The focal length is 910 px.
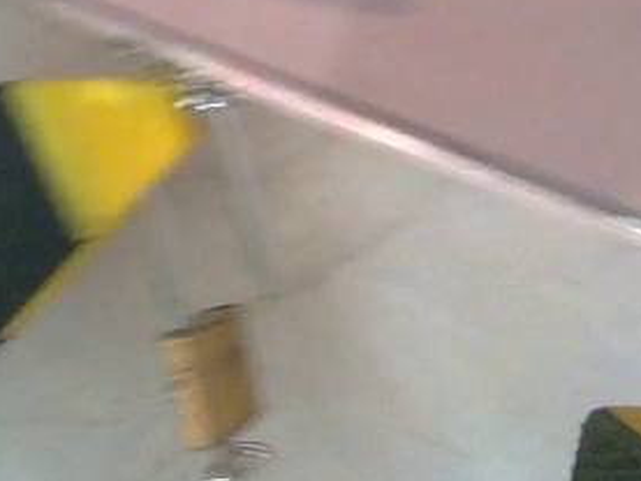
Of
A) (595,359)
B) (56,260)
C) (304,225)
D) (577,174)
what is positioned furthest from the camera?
(304,225)

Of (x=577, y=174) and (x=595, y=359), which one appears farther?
(x=595, y=359)

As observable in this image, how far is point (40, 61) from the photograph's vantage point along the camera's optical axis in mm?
280

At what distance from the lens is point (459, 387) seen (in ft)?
0.769

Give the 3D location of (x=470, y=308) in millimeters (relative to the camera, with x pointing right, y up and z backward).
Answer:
(36, -16, -234)

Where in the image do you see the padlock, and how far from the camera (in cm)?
(207,378), 20.2 cm

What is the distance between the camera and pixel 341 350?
244 millimetres

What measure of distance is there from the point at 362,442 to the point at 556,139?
119 millimetres

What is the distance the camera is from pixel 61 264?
175 millimetres

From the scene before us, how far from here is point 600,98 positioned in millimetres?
145

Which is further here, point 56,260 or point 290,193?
point 290,193

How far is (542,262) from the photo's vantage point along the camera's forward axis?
229 millimetres

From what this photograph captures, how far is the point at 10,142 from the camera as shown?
0.172m

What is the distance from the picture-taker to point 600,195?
14.4 centimetres

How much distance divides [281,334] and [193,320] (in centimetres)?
2.7

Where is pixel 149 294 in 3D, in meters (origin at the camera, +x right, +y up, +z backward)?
(-0.050, -0.016, -0.263)

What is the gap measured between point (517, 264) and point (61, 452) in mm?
142
